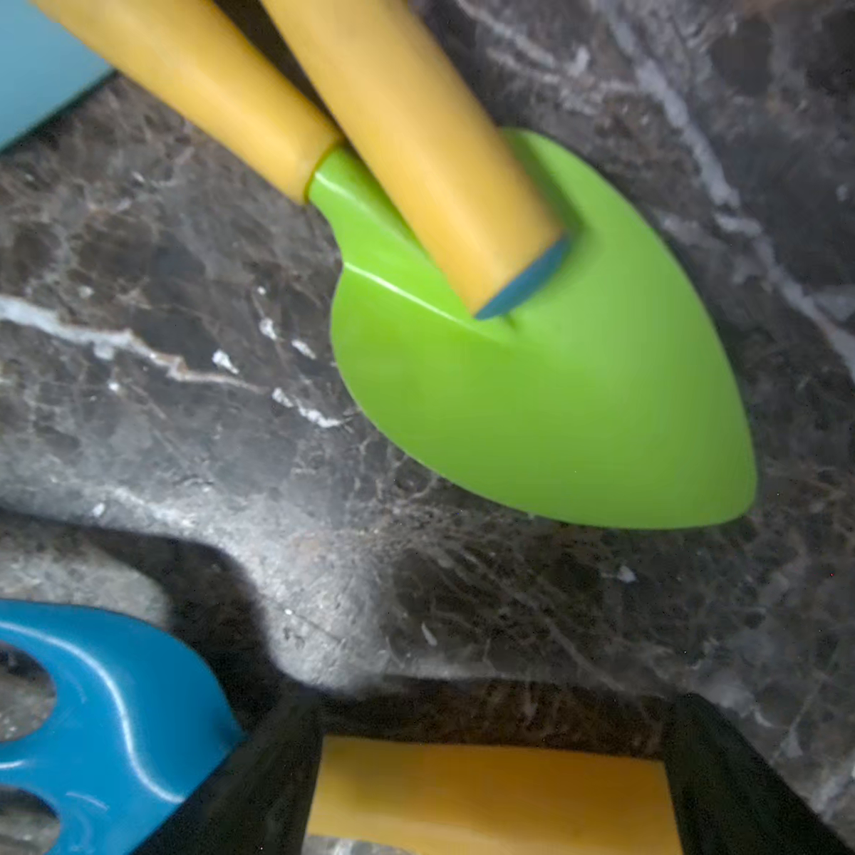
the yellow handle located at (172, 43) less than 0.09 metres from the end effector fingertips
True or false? False
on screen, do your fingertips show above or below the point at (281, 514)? Below
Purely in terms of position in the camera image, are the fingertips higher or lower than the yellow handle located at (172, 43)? Lower
